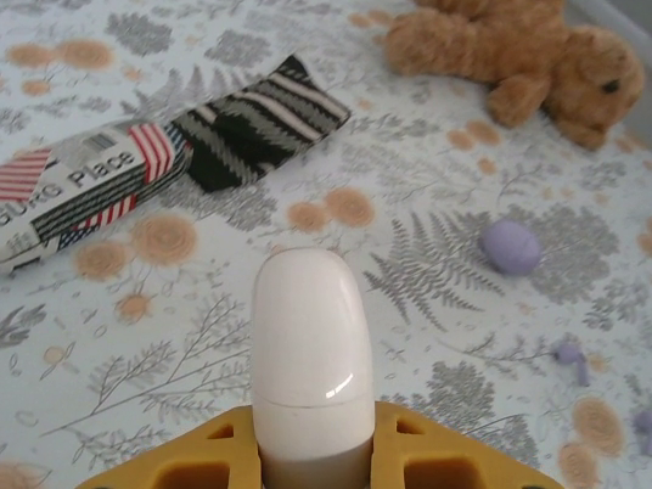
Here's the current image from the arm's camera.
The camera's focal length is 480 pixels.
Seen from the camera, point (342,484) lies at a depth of 7.4 cm.
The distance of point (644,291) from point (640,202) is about 14.0 cm.
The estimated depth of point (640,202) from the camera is 54.0 cm.
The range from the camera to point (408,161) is 44.5 cm.
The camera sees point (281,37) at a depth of 49.9 cm.
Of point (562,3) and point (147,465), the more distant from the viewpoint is point (562,3).
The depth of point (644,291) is 44.7 cm.
